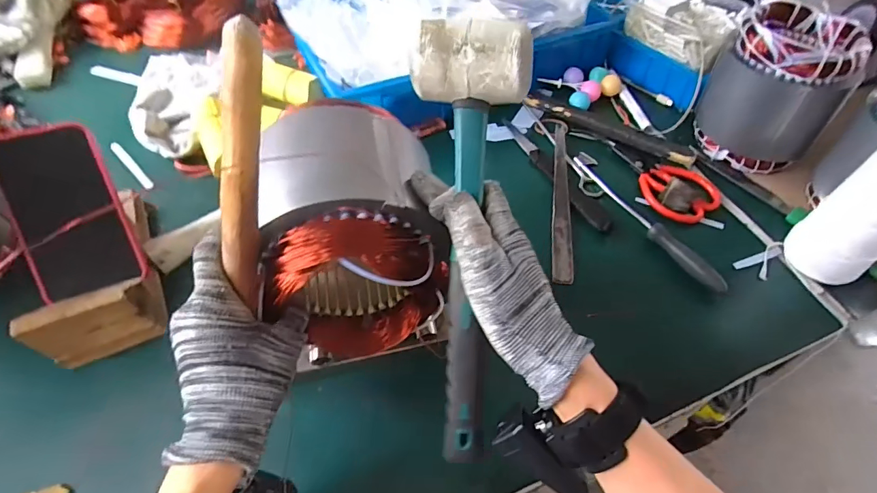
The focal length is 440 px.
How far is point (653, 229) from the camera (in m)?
0.520
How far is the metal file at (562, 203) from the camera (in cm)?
55.6
